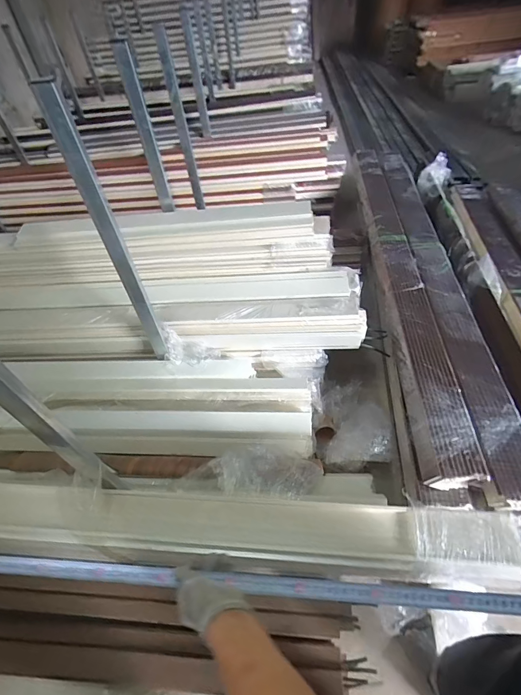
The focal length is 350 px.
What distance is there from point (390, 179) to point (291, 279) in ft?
3.535

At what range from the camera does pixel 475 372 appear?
109.2 centimetres

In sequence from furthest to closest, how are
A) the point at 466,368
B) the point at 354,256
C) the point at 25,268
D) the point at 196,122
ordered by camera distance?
1. the point at 196,122
2. the point at 354,256
3. the point at 25,268
4. the point at 466,368

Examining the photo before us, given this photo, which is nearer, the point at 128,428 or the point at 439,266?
the point at 128,428

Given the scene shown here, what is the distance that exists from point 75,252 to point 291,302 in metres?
0.943

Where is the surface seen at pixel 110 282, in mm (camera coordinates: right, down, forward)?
(-664, -286, 1540)

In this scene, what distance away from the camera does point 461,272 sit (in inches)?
63.25

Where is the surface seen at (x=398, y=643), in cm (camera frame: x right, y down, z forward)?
(37.5, 80.9, 95.3)

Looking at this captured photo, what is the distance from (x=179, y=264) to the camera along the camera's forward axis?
55.77 inches

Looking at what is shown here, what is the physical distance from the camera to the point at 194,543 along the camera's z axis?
0.743 m

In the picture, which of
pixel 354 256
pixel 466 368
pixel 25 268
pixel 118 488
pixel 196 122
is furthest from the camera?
pixel 196 122

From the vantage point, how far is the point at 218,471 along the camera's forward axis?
109.6 centimetres

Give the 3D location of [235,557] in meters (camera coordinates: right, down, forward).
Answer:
(-0.053, 0.446, 0.742)

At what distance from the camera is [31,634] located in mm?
922

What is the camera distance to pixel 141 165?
2079 millimetres

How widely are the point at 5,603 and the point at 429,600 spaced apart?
1124mm

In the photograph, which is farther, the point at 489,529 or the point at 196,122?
the point at 196,122

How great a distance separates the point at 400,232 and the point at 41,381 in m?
1.702

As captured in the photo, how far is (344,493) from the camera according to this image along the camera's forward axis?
41.36 inches

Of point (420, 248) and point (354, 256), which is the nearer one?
point (420, 248)

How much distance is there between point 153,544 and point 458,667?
2.262ft

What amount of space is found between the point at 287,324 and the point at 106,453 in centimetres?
78.0

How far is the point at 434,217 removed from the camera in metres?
1.839
